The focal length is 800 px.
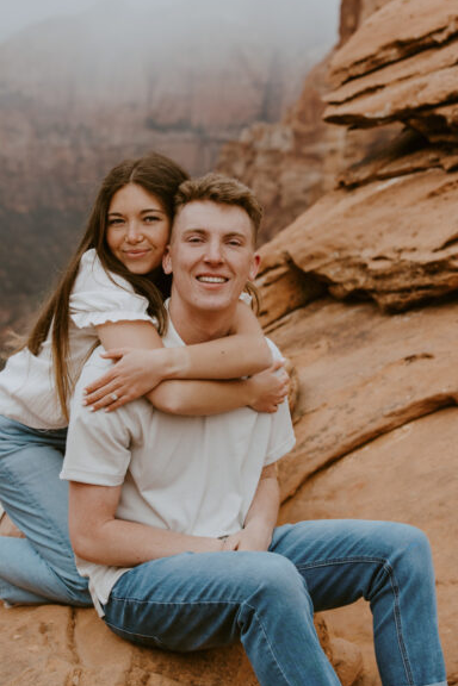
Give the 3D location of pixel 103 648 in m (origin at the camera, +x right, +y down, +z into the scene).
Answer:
(-0.52, 1.27, 3.24)

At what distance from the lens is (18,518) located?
12.1 feet

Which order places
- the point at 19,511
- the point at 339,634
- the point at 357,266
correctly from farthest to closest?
the point at 357,266 > the point at 339,634 > the point at 19,511

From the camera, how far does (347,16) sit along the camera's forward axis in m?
29.0

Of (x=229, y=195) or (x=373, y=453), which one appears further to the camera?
(x=373, y=453)

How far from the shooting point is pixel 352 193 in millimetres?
8256

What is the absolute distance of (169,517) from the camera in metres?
3.08

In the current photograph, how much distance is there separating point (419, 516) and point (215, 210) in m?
2.48

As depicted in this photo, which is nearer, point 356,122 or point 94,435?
point 94,435

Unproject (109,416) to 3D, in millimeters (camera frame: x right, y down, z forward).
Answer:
(-450, 276, 2981)

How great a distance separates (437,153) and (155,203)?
4.74 m

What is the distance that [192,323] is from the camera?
339 cm

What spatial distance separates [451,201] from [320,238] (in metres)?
1.23

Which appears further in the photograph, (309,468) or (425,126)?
(425,126)

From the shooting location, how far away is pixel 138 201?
3576 millimetres

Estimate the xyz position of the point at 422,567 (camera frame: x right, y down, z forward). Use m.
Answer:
(0.72, 0.84, 2.95)

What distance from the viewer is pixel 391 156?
325 inches

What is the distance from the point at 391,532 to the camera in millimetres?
3010

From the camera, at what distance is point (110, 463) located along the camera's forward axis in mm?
2967

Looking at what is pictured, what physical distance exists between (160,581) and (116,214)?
166cm

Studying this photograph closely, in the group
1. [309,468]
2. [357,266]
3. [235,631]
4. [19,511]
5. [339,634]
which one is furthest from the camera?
[357,266]

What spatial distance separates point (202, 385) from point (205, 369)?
2.6 inches

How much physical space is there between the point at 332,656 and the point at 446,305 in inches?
142
